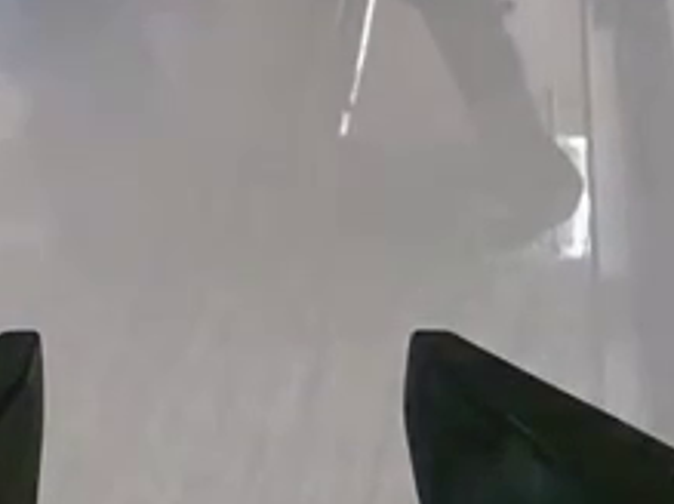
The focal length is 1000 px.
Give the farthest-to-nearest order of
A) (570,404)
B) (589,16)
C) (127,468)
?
(589,16) > (127,468) > (570,404)

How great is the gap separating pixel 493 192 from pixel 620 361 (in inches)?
2.74

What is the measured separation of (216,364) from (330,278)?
44 mm

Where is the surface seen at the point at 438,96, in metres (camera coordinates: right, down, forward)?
(0.033, -0.054, 0.355)

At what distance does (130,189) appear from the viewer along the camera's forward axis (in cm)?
34.2

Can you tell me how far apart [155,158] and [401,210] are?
0.09m

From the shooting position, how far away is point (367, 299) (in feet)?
0.97

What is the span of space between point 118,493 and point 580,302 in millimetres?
135

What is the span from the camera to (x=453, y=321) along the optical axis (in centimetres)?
28.8

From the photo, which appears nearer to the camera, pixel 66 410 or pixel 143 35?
pixel 66 410

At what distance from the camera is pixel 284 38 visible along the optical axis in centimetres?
39.1

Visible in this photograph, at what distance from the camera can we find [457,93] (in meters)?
0.35

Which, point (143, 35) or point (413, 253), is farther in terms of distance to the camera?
point (143, 35)

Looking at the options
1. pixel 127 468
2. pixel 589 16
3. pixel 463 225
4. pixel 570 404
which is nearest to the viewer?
pixel 570 404

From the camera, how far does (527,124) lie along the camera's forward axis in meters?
0.34

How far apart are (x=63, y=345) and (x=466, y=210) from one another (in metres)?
0.13

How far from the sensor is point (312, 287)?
0.994ft

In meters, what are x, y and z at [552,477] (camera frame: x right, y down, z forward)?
(0.016, 0.017, 0.081)

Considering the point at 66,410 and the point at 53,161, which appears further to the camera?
the point at 53,161

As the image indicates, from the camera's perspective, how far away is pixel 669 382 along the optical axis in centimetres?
26.9

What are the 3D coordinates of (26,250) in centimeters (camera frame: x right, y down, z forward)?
(-10.6, 0.0, 32.8)

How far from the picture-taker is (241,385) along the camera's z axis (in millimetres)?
280

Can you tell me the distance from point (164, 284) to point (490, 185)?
106 mm
